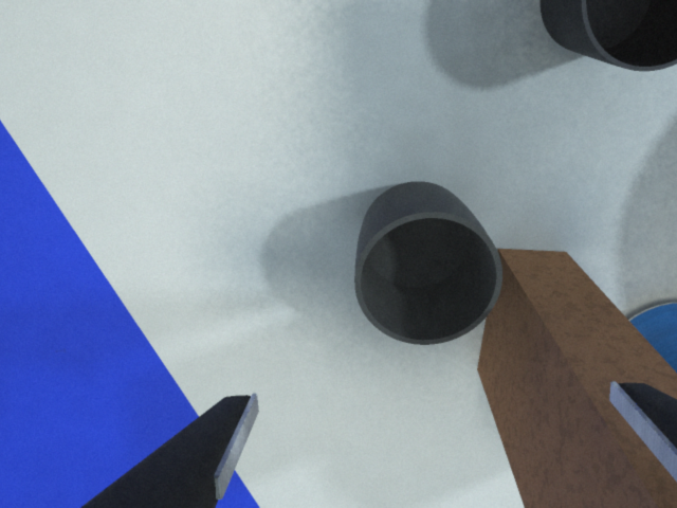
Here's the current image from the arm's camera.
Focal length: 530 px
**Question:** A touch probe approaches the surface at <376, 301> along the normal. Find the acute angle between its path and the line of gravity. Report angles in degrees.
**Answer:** 89 degrees

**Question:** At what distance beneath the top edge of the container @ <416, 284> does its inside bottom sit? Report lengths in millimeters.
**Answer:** 33 mm

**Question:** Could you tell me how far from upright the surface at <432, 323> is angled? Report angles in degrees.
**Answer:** 1 degree

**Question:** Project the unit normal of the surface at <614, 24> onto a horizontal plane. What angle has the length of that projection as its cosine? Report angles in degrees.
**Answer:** 90 degrees

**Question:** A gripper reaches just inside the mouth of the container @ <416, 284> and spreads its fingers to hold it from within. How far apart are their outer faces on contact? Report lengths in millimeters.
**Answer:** 40 mm

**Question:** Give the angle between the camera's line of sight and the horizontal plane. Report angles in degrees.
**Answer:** 66 degrees

